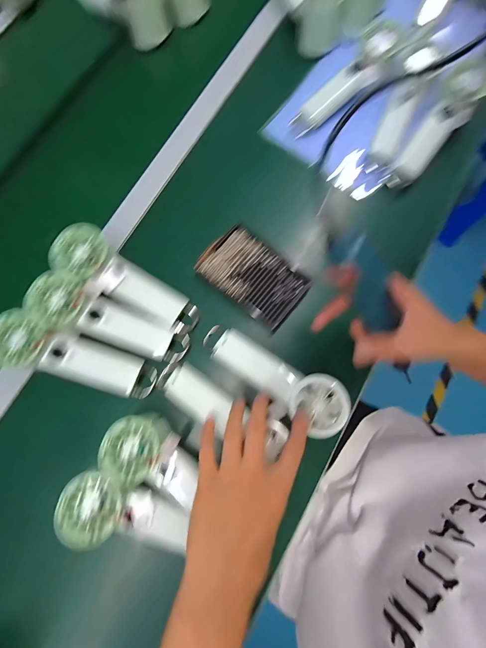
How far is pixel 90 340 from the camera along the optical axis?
0.362m

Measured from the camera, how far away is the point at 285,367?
34.8 centimetres

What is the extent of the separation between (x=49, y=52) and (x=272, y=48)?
1.602 feet

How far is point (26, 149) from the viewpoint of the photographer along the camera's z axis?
1.417ft

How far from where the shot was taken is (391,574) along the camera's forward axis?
0.901ft

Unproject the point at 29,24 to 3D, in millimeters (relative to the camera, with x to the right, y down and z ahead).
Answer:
(-422, -592, 555)

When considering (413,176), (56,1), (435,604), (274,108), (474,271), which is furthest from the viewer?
(474,271)

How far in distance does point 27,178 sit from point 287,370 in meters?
0.502

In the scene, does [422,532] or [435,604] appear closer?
[435,604]

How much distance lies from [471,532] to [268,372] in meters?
0.230

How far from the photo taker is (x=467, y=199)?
119.6 cm

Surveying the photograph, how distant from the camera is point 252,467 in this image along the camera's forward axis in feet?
0.843

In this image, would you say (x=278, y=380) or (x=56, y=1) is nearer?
(x=278, y=380)

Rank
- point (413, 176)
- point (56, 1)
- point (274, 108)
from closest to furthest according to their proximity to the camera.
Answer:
point (413, 176) → point (56, 1) → point (274, 108)

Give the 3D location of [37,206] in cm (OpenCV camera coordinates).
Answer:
(-34.9, -20.0, 47.7)

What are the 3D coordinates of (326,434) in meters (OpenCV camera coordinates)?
(0.087, 0.116, 0.293)

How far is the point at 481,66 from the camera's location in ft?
1.349

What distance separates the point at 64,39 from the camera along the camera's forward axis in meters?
0.586

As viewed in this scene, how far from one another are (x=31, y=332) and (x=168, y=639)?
32.5 centimetres

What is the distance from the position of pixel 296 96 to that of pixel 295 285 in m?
0.454

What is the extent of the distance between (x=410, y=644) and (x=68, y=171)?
693 mm

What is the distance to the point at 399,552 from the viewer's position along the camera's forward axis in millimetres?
285
